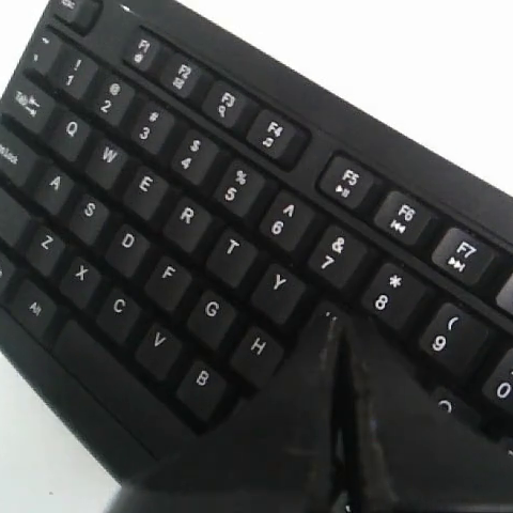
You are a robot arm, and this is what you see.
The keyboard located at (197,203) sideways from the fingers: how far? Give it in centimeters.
Left 4.5 cm
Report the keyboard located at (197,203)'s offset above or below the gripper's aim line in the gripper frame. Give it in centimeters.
Up 2.4 cm
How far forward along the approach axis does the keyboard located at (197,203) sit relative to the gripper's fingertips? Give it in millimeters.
Roughly 61 mm
